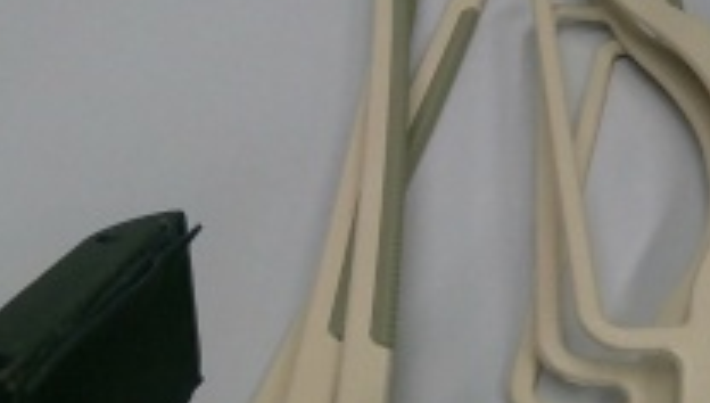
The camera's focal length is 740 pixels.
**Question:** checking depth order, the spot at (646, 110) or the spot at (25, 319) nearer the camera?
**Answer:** the spot at (25, 319)

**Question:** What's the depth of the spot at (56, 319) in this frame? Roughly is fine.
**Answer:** 3 inches

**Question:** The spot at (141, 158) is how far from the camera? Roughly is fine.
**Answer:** 9 inches

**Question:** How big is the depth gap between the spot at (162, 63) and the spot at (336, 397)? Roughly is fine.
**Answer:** 3 inches

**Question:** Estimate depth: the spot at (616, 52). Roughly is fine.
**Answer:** 10 inches

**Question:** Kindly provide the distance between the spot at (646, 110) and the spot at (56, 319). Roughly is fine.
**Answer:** 8 inches

